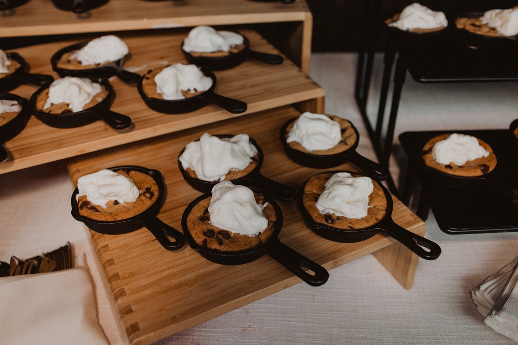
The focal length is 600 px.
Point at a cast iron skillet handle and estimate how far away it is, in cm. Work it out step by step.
Pixel: (296, 263)
Edge pixels: (265, 242), (326, 281)
Apparent size = √((326 - 265)² + (281 - 242)²) = 72 px
Actual size ≈ 6.4 cm
Depth = focal length · actual size / apparent size = 600 · 6.4 / 72 = 53.3 cm
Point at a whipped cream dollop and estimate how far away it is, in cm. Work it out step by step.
Pixel: (218, 156)
Edge pixels: (181, 162), (256, 148)
Apparent size = √((256 - 181)² + (162 - 148)²) = 76 px
Actual size ≈ 8.0 cm
Depth = focal length · actual size / apparent size = 600 · 8.0 / 76 = 63.2 cm
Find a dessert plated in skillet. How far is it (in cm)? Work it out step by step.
Pixel: (231, 219)
Edge pixels: (187, 222), (275, 215)
Apparent size = √((275 - 187)² + (222 - 215)²) = 88 px
Actual size ≈ 8.2 cm
Depth = focal length · actual size / apparent size = 600 · 8.2 / 88 = 55.9 cm
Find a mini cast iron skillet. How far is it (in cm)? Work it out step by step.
Pixel: (260, 249)
Edge pixels: (182, 225), (327, 271)
Apparent size = √((327 - 182)² + (271 - 225)²) = 152 px
Actual size ≈ 13.8 cm
Depth = focal length · actual size / apparent size = 600 · 13.8 / 152 = 54.5 cm
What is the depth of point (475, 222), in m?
0.613
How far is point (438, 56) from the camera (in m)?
0.723
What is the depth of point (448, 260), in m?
0.710
